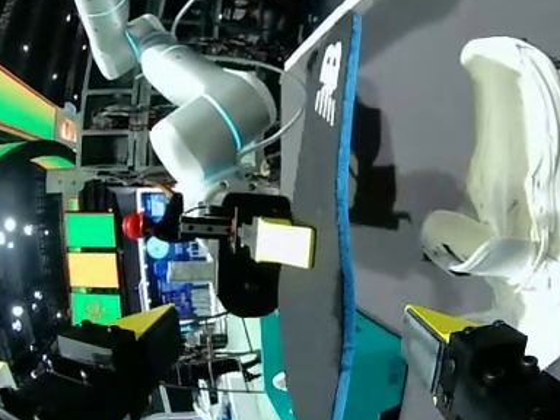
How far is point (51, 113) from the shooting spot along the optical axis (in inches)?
191.83

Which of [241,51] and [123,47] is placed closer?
[123,47]

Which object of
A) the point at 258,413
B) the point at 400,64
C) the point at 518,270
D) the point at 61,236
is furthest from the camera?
the point at 61,236

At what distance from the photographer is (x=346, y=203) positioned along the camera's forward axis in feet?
0.449

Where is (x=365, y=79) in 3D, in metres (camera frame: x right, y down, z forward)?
(0.151, -0.235, 0.506)

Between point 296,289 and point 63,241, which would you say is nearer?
point 296,289

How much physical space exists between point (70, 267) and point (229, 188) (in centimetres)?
737.5

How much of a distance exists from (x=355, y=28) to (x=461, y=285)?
1.040 ft

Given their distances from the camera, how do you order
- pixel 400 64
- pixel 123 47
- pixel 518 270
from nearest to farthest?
pixel 518 270 < pixel 400 64 < pixel 123 47

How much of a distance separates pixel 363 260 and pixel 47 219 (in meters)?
7.120

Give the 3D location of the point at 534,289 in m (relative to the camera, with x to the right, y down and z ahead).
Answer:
(0.180, 0.060, 0.160)

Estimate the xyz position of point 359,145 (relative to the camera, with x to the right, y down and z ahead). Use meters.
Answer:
(0.143, -0.118, 0.539)

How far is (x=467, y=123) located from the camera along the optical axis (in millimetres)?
304

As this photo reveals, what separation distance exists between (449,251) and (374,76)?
0.406 m

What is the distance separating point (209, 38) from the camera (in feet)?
6.860

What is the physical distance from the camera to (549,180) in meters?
0.136

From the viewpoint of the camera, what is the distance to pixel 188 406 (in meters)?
5.244

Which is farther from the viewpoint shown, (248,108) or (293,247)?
(248,108)

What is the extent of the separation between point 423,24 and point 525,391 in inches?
18.00

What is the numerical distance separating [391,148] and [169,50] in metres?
0.398

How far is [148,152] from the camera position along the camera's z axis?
6.870 ft

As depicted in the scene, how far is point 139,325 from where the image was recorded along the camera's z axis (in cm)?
8.3

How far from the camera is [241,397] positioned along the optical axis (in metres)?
4.340
